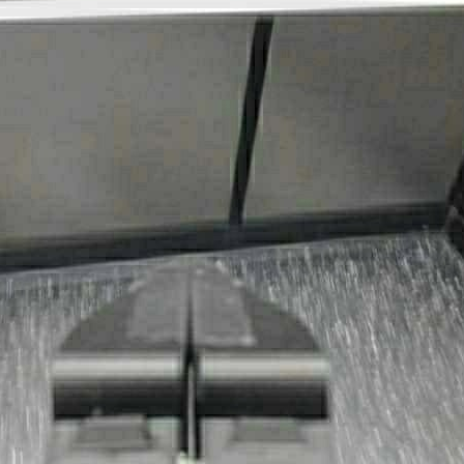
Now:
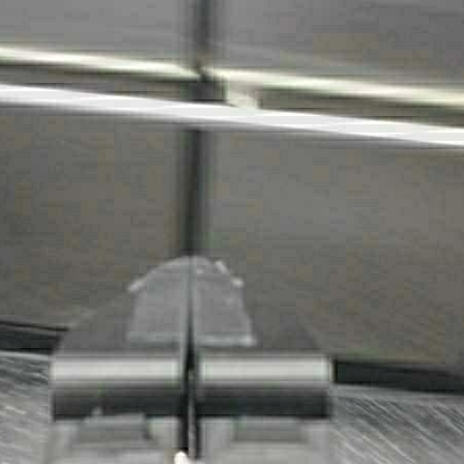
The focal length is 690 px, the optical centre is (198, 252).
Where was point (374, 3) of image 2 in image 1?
out of view
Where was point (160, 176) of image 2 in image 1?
out of view
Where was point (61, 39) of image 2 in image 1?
out of view
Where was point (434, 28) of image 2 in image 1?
out of view
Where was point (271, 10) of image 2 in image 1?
out of view
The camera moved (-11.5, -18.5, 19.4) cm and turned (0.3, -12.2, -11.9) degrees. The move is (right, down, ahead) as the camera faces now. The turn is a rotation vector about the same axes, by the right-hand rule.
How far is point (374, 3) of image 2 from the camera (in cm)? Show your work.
Same point in image 1: out of view, so can't triangulate
Depth by eye ~ 80.3 cm
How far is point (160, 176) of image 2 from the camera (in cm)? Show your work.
Same point in image 1: out of view, so can't triangulate
Depth by eye ~ 99.7 cm
